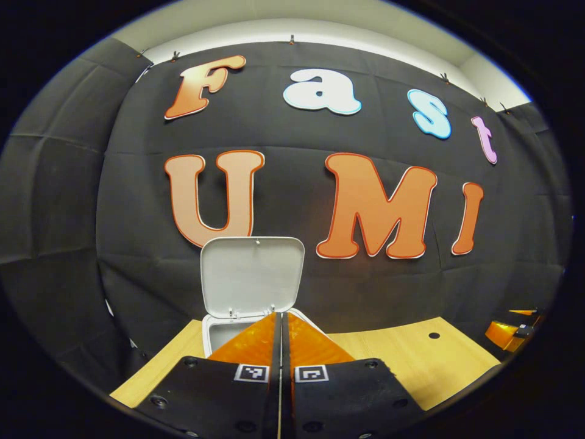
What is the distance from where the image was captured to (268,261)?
0.357 meters

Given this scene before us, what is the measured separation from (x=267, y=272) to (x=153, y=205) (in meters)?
0.443

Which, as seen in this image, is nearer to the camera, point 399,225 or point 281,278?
point 281,278

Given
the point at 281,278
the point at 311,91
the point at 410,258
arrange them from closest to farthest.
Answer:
the point at 281,278, the point at 311,91, the point at 410,258

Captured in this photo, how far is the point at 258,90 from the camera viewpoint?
1.478 ft

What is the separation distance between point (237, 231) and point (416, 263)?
1.895 ft

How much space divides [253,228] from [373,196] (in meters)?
0.333

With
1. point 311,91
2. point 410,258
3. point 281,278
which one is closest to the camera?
point 281,278

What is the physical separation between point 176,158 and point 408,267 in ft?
2.714

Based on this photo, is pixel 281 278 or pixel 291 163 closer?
pixel 281 278

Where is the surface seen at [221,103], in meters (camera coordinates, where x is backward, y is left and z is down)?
(-0.456, 0.202, -0.395)

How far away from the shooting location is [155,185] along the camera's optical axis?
49.4 centimetres

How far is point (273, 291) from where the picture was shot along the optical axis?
1.241ft

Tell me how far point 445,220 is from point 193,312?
0.995 metres

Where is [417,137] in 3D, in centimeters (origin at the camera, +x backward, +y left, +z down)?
(-47.2, -39.6, -29.5)

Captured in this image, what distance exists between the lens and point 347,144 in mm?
471

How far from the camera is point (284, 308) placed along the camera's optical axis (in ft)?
1.308

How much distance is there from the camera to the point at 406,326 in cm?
65.9

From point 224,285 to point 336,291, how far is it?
0.366 metres

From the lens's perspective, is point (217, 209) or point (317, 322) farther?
point (317, 322)

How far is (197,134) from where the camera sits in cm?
47.1

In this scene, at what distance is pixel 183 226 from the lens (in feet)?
1.707

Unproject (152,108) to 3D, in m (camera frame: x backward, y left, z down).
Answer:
(-0.441, 0.480, -0.455)
